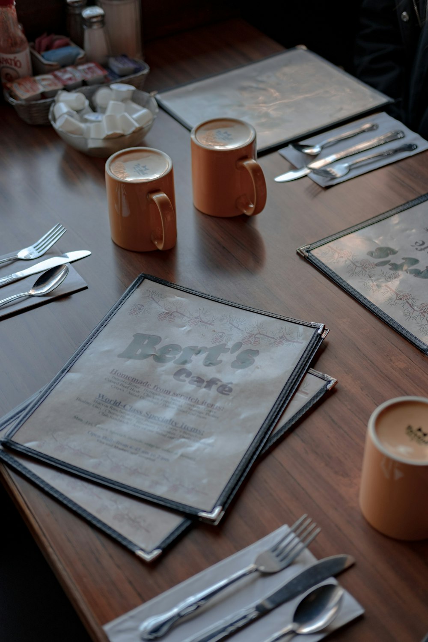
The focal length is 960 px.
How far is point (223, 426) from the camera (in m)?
0.964
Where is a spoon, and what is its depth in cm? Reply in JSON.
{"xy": [349, 165], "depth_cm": 125.5}
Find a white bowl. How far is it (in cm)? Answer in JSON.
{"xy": [109, 143], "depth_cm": 126.1}
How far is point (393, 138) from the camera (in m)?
1.289
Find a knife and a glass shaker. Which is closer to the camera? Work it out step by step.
Knife: at (340, 155), depth ~ 126.6 cm
Glass shaker: at (95, 34), depth ~ 141.4 cm
Depths: 126.6 < 141.4
Answer: knife
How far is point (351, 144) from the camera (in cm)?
129.0
